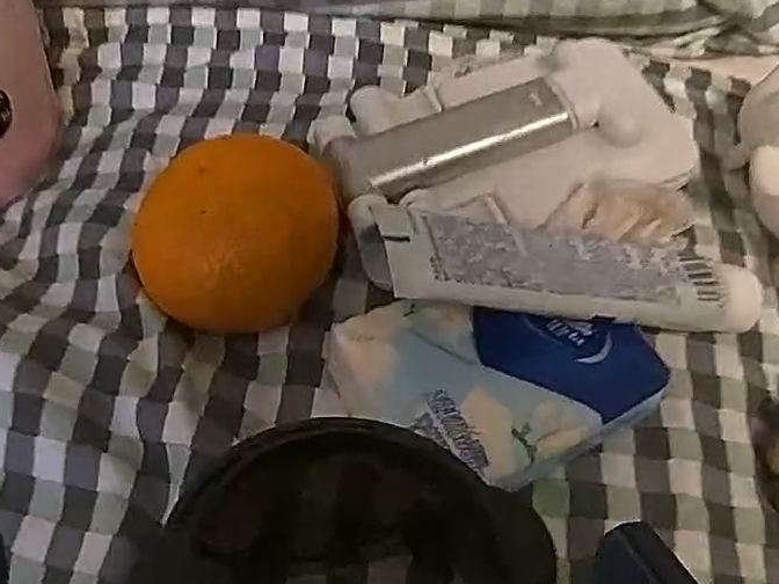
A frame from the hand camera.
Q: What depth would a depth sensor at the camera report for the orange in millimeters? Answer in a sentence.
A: The orange appears at a camera distance of 173 mm.
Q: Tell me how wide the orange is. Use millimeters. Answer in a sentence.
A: The real width of the orange is roughly 53 mm.
